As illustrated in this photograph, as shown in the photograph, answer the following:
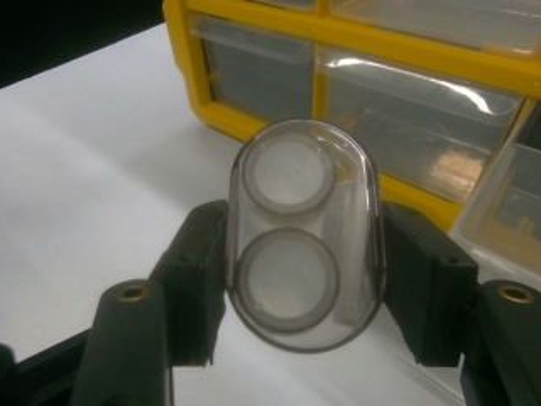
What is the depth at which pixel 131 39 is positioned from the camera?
1.717 ft

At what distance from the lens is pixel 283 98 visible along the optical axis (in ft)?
0.935

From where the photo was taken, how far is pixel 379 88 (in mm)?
209

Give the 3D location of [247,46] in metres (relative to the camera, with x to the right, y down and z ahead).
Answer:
(-0.016, -0.110, 0.258)

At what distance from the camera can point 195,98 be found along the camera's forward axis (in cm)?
33.6

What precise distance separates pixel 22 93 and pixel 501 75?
0.475 m

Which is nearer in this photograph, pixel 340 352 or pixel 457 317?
pixel 457 317

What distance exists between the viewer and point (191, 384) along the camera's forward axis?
18.9cm

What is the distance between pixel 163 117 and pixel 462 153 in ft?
0.917

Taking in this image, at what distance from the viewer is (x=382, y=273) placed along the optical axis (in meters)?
0.082

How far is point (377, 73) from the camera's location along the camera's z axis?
8.19 inches

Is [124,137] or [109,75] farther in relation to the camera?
[109,75]

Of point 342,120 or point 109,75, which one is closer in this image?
point 342,120

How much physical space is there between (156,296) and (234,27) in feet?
0.800

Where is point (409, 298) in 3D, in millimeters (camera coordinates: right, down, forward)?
(29, 20, 76)

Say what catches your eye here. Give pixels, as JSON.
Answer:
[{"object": "small clear case", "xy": [303, 232]}]

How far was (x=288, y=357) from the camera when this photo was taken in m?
0.197
